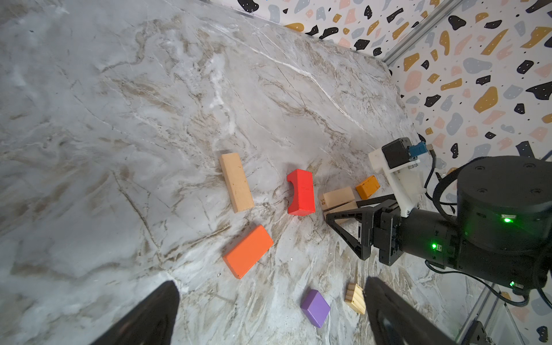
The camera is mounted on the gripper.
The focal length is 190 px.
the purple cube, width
about 3.2 cm
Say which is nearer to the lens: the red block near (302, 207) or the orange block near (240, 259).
the orange block
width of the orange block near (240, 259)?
about 3.1 cm
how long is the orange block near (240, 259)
about 6.1 cm
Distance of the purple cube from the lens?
about 25.8 cm
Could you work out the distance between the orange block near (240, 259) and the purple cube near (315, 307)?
about 12.0 cm
